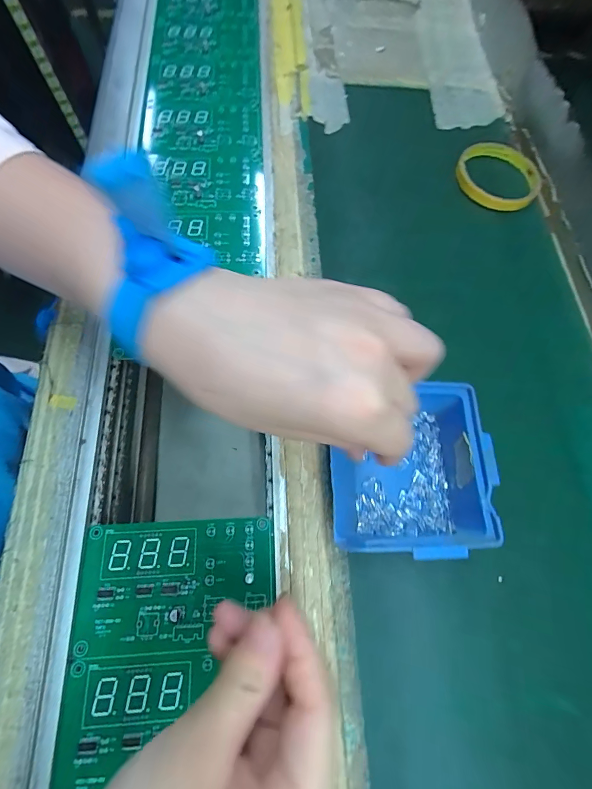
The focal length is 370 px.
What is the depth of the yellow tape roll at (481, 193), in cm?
38.1
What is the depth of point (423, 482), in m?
0.217
